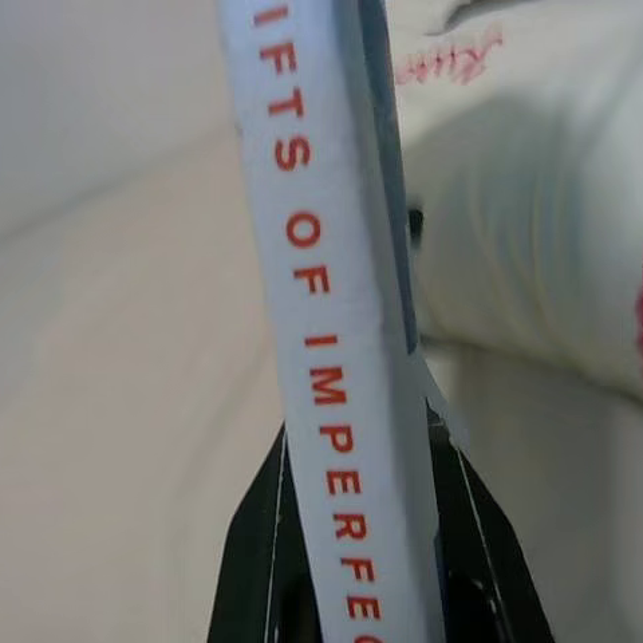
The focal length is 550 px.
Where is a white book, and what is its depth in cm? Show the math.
Position in the image: (307, 83)
Opposite edges: (275, 327), (407, 312)
Apparent size = sqrt((407 - 275)^2 + (327 - 312)^2) = 133 px
Physical size: about 1.5 cm
Distance = focal length * physical size / apparent size = 550 * 1.5 / 133 = 6.2 cm
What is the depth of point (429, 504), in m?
0.063
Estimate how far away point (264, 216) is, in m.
0.061
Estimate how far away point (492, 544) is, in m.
0.070
